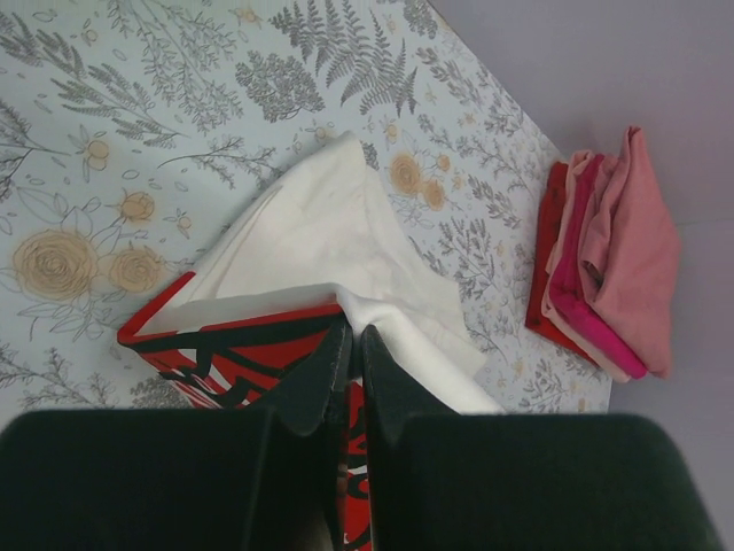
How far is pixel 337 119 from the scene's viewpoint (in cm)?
37.3

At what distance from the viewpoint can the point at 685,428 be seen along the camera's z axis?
0.632 metres

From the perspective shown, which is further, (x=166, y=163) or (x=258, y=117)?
(x=258, y=117)

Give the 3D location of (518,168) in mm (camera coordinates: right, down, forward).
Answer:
(194, -134, 539)

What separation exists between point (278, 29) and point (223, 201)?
0.143 metres

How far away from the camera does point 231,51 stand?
316mm

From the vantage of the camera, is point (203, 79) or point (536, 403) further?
point (536, 403)

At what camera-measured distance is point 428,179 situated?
439 mm

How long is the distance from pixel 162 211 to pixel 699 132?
602 mm

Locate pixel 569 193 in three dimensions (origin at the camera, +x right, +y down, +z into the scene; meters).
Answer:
(0.261, -0.106, 0.551)

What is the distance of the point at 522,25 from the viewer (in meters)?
0.464

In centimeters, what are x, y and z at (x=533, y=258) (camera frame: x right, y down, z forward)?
(21.7, -2.6, 55.5)

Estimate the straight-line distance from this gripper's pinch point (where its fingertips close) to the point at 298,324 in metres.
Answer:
0.022

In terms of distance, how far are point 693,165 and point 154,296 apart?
66.8cm

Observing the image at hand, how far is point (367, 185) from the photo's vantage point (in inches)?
15.13

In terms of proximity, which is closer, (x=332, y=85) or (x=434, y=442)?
(x=434, y=442)

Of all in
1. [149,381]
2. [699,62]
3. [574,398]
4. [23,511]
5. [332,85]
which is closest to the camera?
[23,511]

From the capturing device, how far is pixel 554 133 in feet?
1.941

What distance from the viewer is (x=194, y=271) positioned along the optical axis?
0.957ft

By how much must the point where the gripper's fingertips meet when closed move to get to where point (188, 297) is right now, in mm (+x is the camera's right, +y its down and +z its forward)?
(-105, -7, 134)

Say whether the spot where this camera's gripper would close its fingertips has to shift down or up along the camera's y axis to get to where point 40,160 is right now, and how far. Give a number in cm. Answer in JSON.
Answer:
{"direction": "up", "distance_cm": 8.4}

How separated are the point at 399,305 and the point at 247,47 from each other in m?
0.235

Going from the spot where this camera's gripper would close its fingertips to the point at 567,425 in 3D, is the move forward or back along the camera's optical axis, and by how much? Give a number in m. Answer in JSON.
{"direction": "back", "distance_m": 0.117}

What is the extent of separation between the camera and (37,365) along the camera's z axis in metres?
0.242

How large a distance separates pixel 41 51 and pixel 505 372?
19.37 inches

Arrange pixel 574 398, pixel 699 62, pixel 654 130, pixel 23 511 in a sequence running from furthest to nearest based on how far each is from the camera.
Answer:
pixel 574 398 > pixel 654 130 > pixel 699 62 > pixel 23 511

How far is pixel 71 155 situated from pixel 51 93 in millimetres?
35
